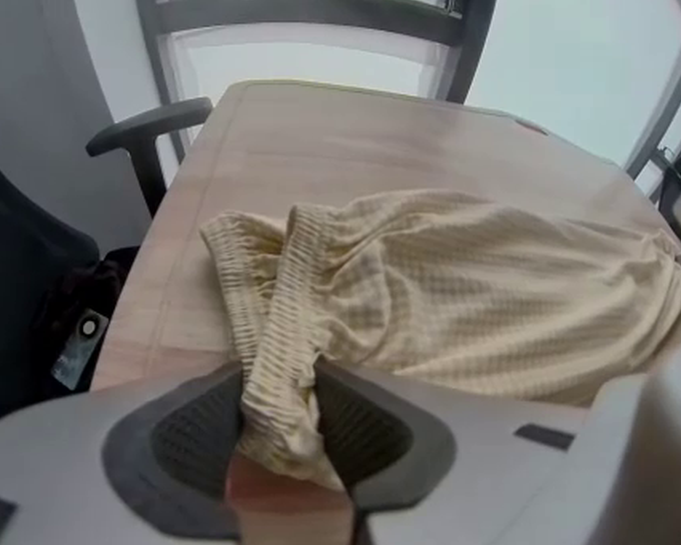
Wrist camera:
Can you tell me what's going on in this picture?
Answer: A gripper with dark fingertips is holding the gathered end of a pale yellow garment that lies on a wooden-looking table, with office-style chairs around it.
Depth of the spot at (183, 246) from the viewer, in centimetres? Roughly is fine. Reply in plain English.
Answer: 15 centimeters.
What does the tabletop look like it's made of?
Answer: It looks like wood or a wood-effect laminate.
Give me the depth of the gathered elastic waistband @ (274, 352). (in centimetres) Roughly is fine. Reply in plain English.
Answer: Roughly 11 centimeters.
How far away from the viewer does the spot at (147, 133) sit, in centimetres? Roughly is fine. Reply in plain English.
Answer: About 25 centimeters from the camera.
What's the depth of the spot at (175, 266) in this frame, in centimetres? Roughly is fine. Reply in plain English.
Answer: Roughly 14 centimeters.
